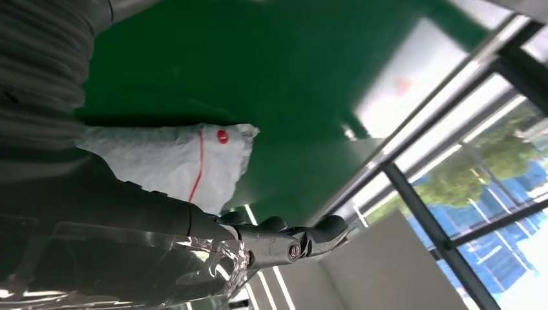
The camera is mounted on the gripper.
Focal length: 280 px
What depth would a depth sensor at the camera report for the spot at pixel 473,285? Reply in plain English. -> It's roughly 2.14 m from the lens.
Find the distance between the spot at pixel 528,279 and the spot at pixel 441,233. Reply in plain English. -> It comes to 0.58 m.
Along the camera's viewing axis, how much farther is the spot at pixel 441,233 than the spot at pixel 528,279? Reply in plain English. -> The spot at pixel 441,233 is farther by 0.39 m.
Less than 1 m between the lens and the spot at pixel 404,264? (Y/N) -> N.
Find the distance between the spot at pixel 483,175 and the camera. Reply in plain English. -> I'd estimate 2.03 m.
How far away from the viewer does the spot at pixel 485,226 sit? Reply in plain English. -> I'd estimate 2.05 m.
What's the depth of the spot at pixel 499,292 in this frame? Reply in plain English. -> About 2.06 m from the camera.
